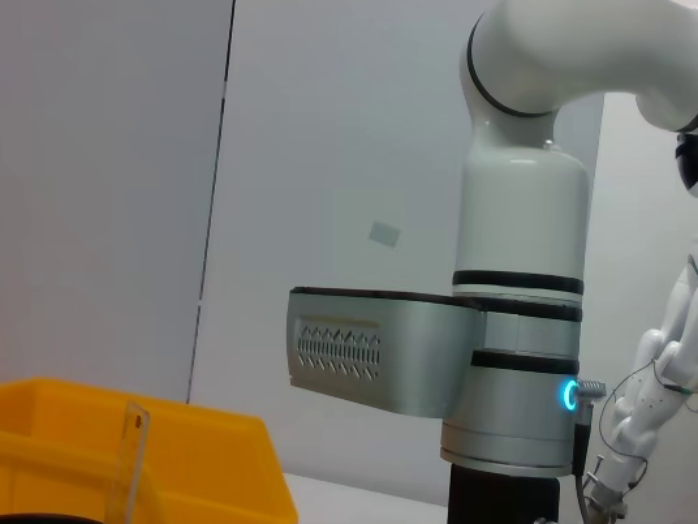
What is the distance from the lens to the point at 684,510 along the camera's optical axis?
2214 mm

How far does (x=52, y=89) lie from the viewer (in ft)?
1.998

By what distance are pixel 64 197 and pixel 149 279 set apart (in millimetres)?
155

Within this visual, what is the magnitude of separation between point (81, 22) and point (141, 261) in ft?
0.741

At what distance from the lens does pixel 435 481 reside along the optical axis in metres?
0.809

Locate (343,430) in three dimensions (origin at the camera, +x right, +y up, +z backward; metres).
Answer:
(-0.006, -0.177, -0.834)

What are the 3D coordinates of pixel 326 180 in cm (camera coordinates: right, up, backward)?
(-2.4, 8.7, -83.9)

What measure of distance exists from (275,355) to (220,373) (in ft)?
0.219

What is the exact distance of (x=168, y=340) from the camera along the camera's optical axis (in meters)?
0.825

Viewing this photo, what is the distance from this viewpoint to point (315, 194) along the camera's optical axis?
2.761 ft

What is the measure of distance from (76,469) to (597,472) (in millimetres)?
1790

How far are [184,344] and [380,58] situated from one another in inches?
14.53

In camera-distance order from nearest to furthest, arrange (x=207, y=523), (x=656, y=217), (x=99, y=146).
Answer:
(x=207, y=523) < (x=99, y=146) < (x=656, y=217)

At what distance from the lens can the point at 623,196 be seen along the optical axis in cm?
240.4

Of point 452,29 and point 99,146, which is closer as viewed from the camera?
point 99,146

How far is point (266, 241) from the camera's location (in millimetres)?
856

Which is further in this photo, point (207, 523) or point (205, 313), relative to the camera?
point (205, 313)

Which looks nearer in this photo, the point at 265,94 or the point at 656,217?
the point at 265,94

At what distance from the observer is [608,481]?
6.365 feet

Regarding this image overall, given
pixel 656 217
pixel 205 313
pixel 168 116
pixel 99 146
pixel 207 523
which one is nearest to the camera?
pixel 207 523

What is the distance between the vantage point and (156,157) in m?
0.757

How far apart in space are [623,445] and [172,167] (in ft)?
4.788

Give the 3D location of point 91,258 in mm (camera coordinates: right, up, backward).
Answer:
(-219, 3, -681)
